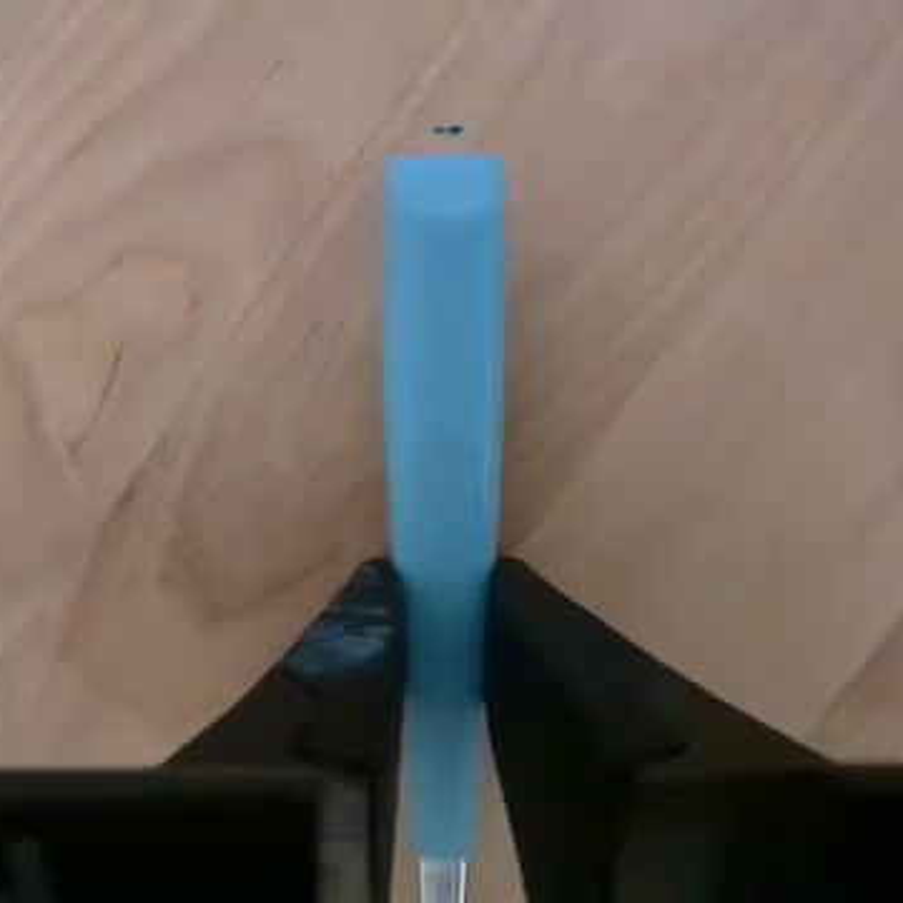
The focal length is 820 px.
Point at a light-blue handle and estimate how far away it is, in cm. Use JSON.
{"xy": [447, 189], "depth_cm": 9.0}
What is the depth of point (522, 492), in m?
0.11
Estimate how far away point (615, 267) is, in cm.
10.2
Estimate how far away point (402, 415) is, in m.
0.10
